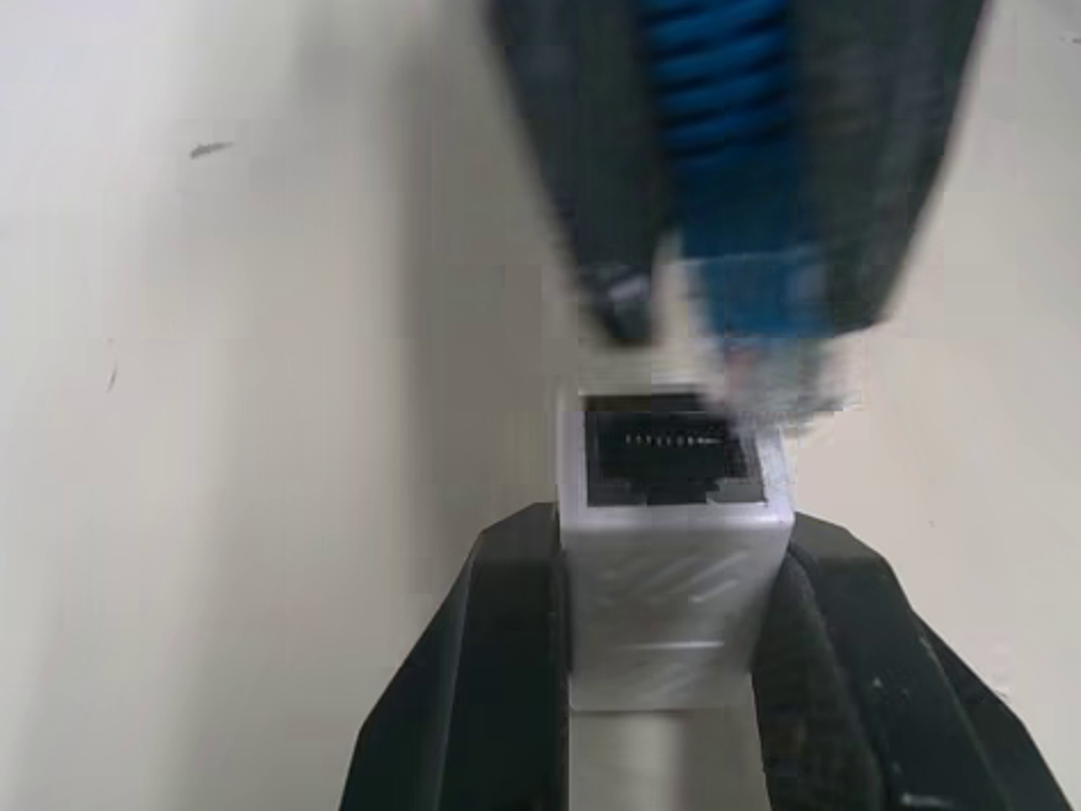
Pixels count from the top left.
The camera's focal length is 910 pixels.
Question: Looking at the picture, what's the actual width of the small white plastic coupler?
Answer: About 0.8 in.

